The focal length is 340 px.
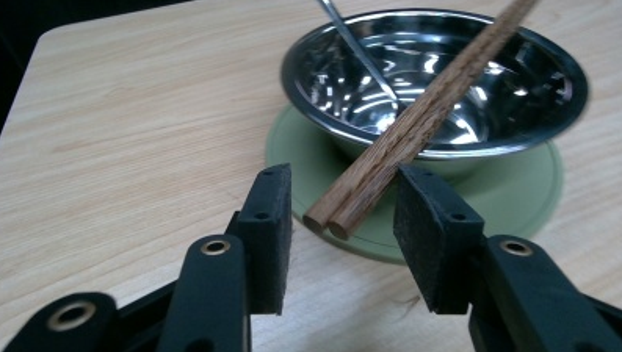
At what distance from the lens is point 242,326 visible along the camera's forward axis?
0.163 ft

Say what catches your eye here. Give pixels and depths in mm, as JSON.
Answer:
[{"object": "metal utensil", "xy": [362, 55], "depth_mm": 195}, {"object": "round green mat", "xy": [527, 197], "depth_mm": 162}, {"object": "steel bowl", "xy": [419, 63], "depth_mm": 207}]

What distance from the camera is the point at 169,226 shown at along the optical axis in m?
0.168

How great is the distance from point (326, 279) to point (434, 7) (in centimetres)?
31.8

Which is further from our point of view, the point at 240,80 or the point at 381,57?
the point at 240,80

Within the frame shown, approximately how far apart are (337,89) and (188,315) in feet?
0.534

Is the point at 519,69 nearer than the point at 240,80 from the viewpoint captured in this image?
Yes

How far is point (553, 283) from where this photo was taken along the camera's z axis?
56mm

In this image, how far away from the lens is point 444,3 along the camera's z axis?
346 millimetres

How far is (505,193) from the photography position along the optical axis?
0.164 m

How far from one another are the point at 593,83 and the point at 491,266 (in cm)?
24.5

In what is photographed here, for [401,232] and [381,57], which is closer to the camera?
[401,232]

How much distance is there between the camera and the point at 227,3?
38.2 centimetres

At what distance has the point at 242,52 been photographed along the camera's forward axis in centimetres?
29.6

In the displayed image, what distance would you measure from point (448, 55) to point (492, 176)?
0.079 metres

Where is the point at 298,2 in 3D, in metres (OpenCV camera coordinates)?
(-0.014, -0.192, 0.372)

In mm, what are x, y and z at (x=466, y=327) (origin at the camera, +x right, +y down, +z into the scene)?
(58, 57, 127)

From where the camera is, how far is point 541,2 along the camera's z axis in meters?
0.334
